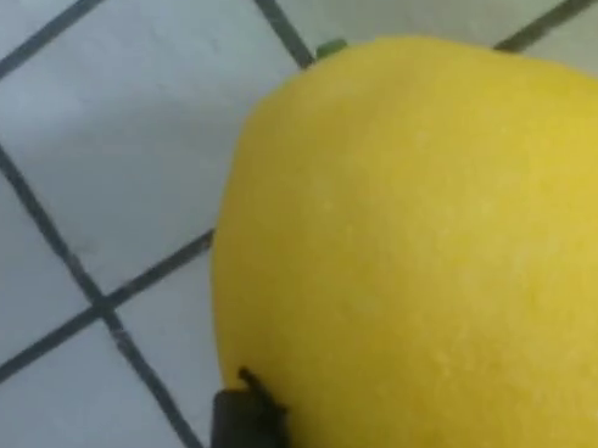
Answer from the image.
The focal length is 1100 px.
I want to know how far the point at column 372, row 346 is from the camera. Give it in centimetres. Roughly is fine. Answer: 10 centimetres
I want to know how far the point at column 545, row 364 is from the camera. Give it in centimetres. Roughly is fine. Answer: 10 centimetres
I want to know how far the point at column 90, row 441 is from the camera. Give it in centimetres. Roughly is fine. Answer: 18 centimetres
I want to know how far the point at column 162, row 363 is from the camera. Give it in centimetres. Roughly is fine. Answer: 18 centimetres
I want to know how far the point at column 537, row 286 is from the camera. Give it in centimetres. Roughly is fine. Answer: 10 centimetres
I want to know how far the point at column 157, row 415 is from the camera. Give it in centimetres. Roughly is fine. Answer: 18 centimetres
